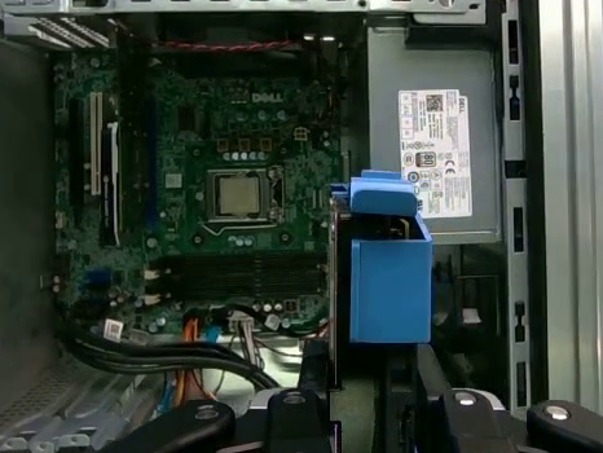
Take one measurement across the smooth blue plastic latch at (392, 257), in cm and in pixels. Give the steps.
Physical size ≈ 2.0 cm
Edge pixels: (351, 257), (432, 258)
Apparent size = √((432 − 351)² + (258 − 257)²) = 81 px
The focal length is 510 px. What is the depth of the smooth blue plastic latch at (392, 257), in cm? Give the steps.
Depth = focal length × physical size ÷ apparent size = 510 × 2.0 ÷ 81 = 12.6 cm
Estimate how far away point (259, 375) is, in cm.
37.7
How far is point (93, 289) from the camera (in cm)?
42.4
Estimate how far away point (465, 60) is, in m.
0.313
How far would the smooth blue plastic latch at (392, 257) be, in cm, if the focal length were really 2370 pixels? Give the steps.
Depth = focal length × physical size ÷ apparent size = 2370 × 2.0 ÷ 81 = 58.5 cm
